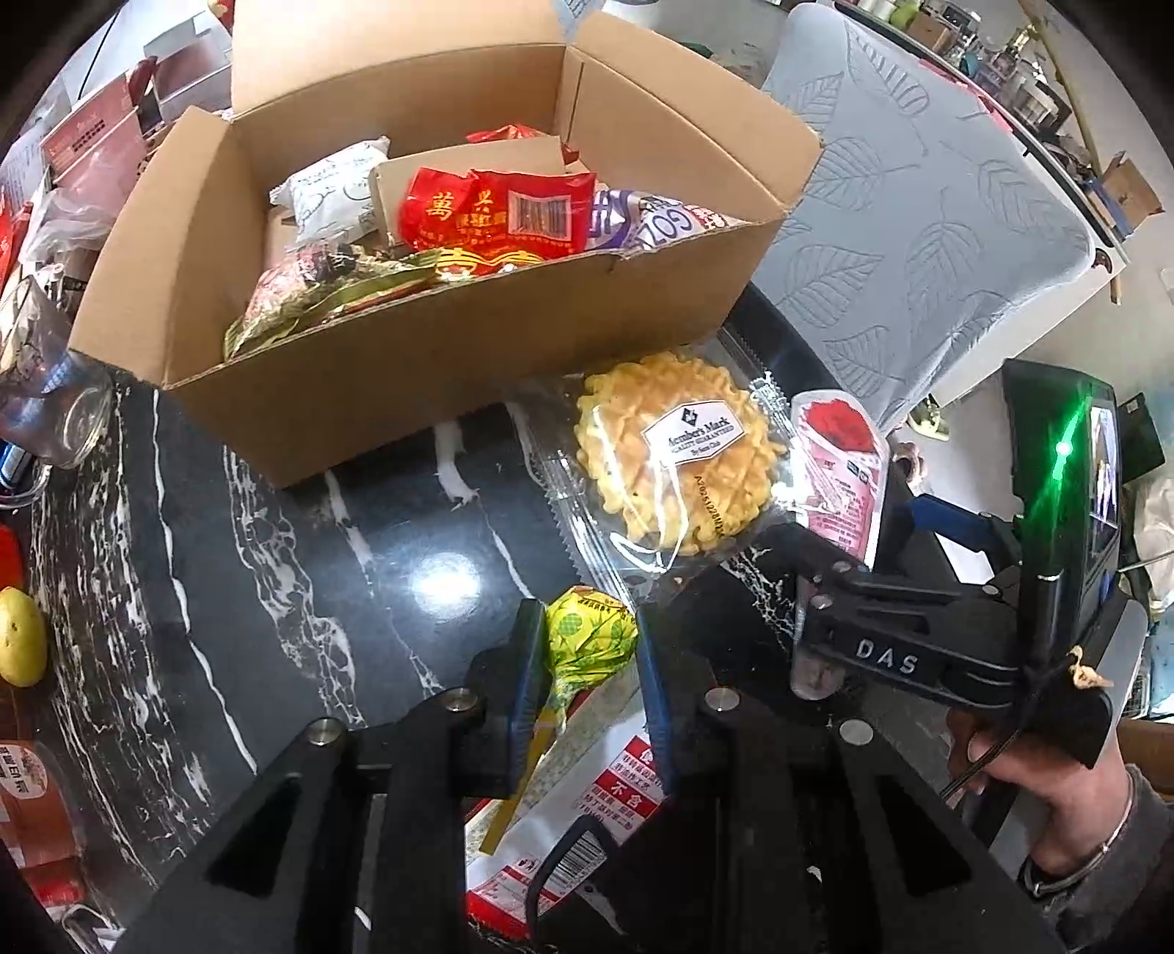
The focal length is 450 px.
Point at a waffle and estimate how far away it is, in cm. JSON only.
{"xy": [682, 508], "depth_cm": 15.9}
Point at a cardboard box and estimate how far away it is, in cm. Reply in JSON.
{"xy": [654, 117], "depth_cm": 17.8}
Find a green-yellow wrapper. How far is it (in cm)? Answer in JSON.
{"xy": [588, 627], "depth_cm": 11.2}
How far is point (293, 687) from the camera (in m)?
0.141
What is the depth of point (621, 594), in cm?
16.6
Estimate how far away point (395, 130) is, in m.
0.214
